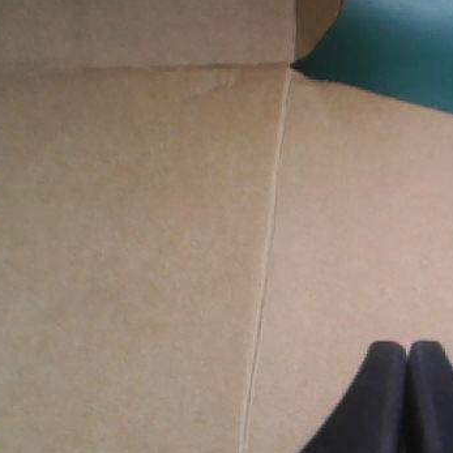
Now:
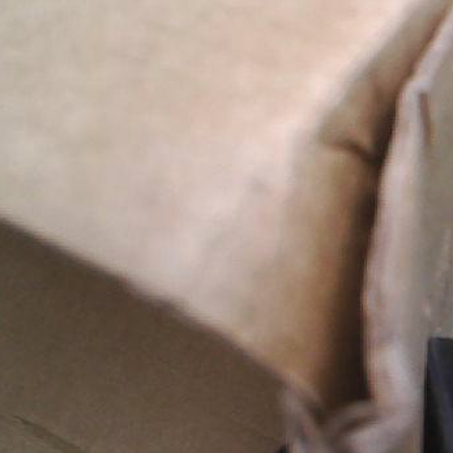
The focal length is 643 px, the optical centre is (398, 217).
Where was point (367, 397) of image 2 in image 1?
on the gripper
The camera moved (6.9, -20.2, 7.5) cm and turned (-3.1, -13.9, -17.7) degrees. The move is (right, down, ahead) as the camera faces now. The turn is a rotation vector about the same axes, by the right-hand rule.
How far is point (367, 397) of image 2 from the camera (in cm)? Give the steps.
Match in image 1: it moves with the camera, so can't triangulate
Estimated depth ≈ 9.5 cm
